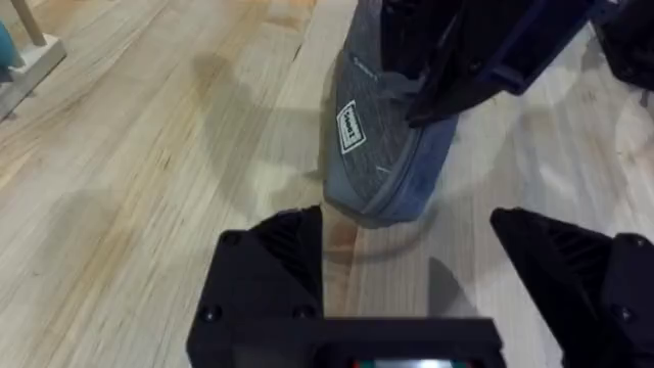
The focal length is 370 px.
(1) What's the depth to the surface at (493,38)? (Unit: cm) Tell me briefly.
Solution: The surface at (493,38) sits 14.6 centimetres from the camera.
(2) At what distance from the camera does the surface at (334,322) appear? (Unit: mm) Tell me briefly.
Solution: The estimated depth of the surface at (334,322) from the camera is 74 millimetres.
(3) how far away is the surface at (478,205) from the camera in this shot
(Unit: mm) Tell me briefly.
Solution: The camera is separated from the surface at (478,205) by 306 millimetres.
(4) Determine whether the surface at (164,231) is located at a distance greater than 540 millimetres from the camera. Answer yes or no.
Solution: no
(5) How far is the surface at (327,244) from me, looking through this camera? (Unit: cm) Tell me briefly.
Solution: The distance from the camera to the surface at (327,244) is 25.8 centimetres.
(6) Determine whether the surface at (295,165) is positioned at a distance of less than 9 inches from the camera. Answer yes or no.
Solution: no
